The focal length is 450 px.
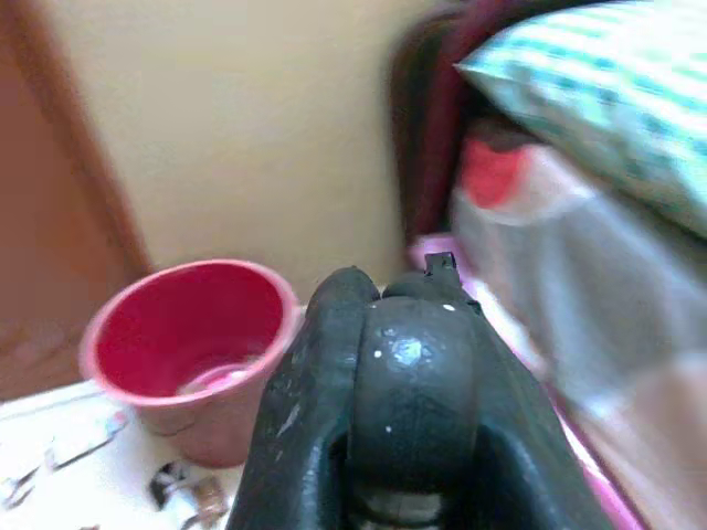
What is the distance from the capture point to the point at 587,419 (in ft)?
1.595

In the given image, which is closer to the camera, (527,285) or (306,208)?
(527,285)

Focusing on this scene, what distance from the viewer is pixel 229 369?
2.946 feet

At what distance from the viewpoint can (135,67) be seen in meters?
0.579

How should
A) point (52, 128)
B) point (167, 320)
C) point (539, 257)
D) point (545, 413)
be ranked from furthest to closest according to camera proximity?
1. point (167, 320)
2. point (52, 128)
3. point (539, 257)
4. point (545, 413)

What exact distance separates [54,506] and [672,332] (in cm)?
93.0

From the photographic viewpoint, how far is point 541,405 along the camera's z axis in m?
0.065

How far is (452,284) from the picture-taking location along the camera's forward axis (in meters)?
0.088

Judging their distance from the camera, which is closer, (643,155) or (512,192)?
(643,155)

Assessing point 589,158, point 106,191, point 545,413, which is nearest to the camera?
point 545,413

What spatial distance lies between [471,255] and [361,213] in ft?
0.853

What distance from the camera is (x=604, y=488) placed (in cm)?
46.9

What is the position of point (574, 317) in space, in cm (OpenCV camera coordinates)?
(23.6, 6.6, 49.0)

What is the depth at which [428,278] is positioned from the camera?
87 mm

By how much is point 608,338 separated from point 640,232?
113 millimetres

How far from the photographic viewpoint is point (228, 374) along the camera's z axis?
89.0cm

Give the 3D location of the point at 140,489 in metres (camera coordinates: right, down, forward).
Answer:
(-0.373, 0.401, 0.767)

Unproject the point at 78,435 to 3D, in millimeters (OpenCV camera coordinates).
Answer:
(-515, 331, 824)

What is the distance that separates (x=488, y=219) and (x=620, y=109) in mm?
216

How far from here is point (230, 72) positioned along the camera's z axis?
0.616 m

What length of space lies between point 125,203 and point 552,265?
0.620m

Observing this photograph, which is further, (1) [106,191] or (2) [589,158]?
(1) [106,191]

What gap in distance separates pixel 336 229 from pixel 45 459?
66.7 centimetres
